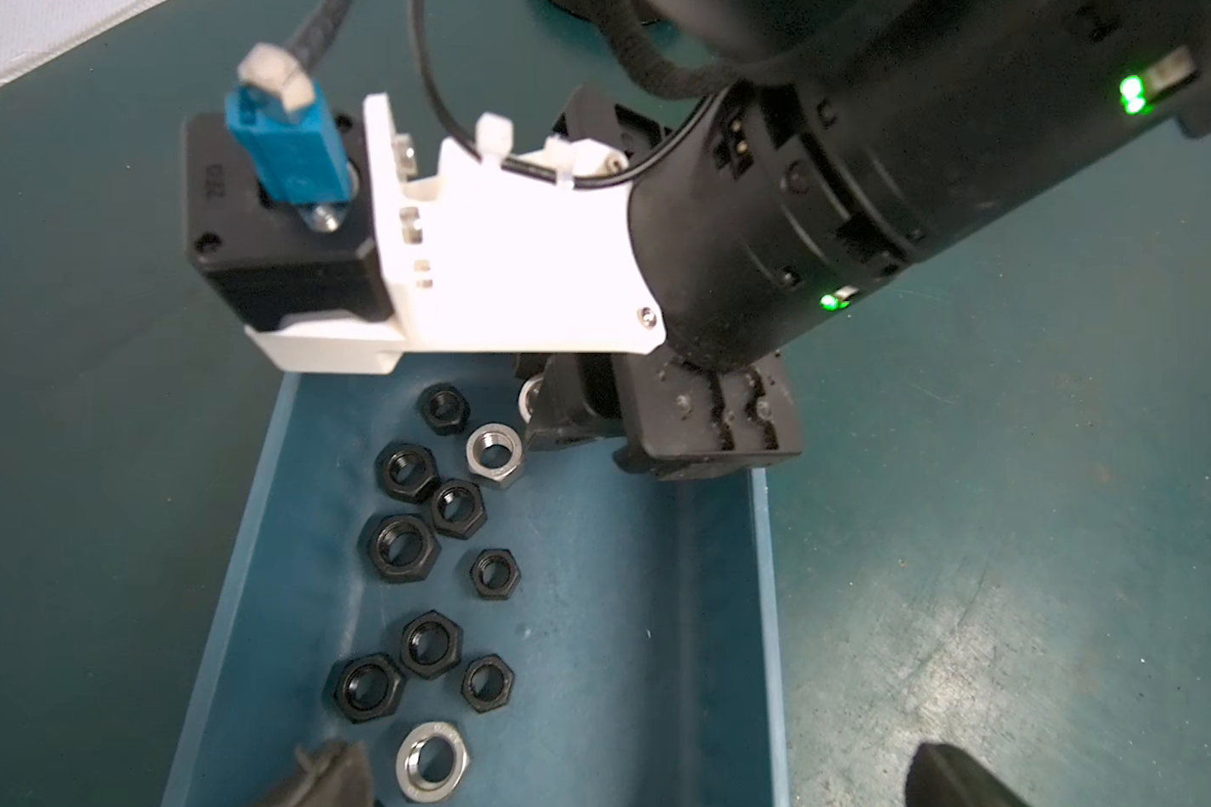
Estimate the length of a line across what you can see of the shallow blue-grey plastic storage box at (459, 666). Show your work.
Real size: about 16.4 cm
Edges: (201, 666), (779, 668)
Size in pixels = sqrt((779 - 201)^2 + (668 - 666)^2) = 578 px
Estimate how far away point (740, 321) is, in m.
0.141
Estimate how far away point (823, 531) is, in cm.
26.3
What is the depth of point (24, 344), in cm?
24.2
